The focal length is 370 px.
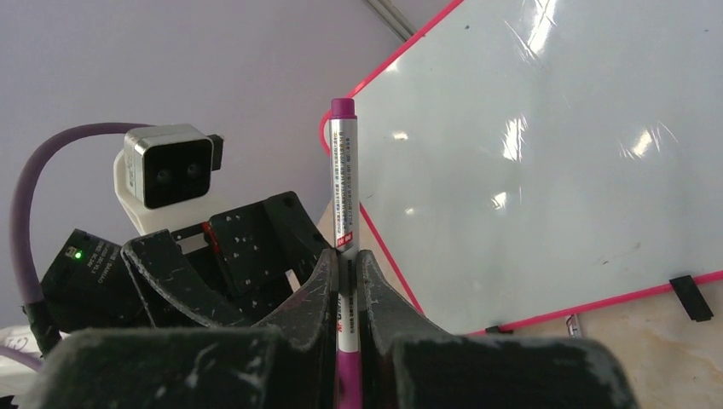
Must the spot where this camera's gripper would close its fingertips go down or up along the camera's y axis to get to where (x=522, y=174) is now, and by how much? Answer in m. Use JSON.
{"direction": "up", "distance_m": 0.048}

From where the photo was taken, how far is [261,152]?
75.3cm

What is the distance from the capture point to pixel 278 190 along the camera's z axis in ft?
2.575

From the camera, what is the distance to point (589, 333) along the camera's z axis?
31.8cm

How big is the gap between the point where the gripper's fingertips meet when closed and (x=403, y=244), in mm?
247

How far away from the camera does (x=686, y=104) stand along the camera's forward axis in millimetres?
241

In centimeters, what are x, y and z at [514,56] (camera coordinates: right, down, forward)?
(11.9, -11.7, 28.5)

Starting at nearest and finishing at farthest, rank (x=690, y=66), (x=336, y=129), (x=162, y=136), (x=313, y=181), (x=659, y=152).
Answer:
(x=336, y=129)
(x=162, y=136)
(x=690, y=66)
(x=659, y=152)
(x=313, y=181)

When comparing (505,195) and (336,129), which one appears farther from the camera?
(505,195)

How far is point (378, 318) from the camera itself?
0.079 m

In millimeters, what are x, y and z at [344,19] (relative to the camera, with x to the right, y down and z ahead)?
(-39, -409, 799)

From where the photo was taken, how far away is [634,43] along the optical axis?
0.806 feet

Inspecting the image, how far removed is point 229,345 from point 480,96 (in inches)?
12.35

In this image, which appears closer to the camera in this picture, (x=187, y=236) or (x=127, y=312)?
(x=187, y=236)

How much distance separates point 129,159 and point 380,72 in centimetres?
23.1

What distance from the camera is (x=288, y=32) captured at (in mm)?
742

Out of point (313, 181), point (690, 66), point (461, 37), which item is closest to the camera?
point (690, 66)

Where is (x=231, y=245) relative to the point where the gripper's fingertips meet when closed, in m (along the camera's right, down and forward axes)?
(-0.074, 0.003, 0.070)

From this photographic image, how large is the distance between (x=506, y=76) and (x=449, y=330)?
25.4cm

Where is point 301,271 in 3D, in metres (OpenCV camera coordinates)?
(-0.038, 0.040, 0.232)

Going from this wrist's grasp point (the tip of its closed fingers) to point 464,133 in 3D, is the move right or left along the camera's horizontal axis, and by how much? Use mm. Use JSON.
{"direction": "right", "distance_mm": 94}

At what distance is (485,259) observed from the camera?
346mm

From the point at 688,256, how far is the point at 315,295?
299 mm

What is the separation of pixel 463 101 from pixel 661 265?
0.644 ft

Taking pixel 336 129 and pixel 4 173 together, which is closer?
pixel 336 129

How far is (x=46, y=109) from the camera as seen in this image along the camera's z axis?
1.872 feet

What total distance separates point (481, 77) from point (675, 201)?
167mm
